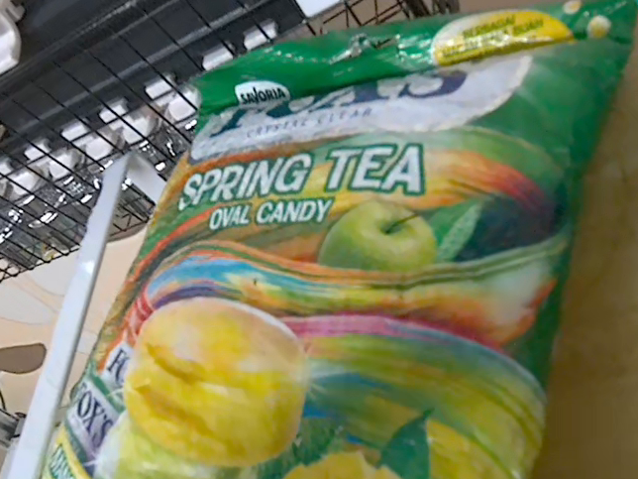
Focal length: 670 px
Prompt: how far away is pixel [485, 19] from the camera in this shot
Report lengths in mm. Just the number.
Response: 142

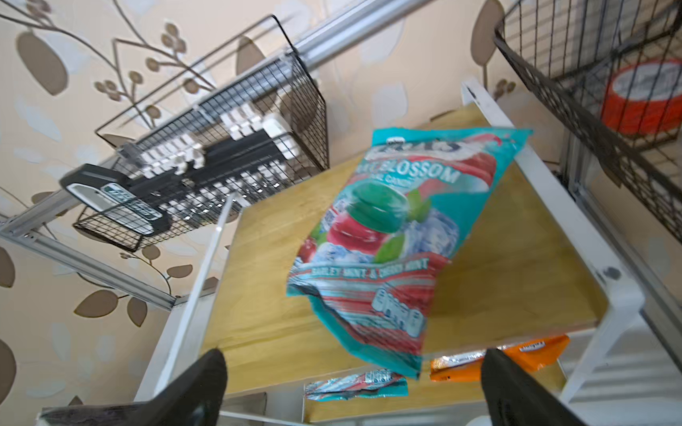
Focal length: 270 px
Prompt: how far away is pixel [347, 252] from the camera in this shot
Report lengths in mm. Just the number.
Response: 175

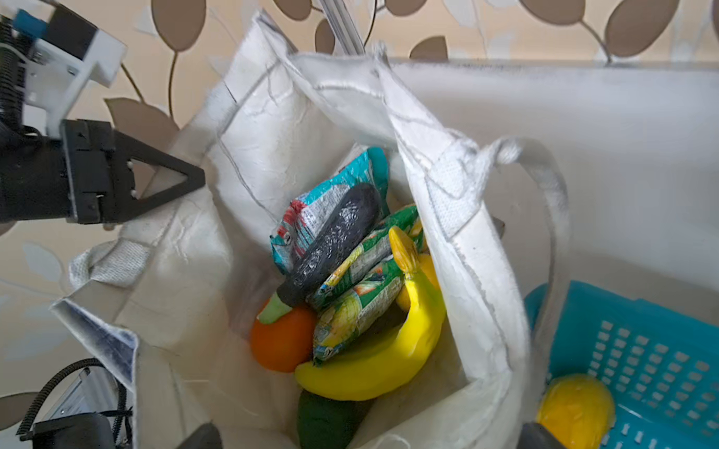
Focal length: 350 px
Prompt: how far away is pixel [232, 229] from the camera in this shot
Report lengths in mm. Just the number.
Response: 360

